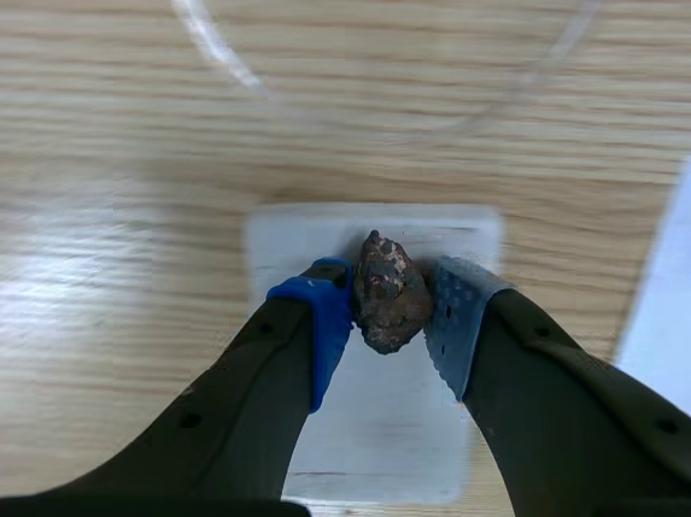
<question>how far between the brown mineral @ x=392, y=295 and the white streak plate @ x=297, y=244</question>
<answer>2.9 centimeters.</answer>
<question>Please work out how wide the brown mineral is.</question>
<answer>2.0 centimeters.</answer>
<question>Find the distance between the white streak plate and the camera.</question>
<answer>11.2 centimeters.</answer>
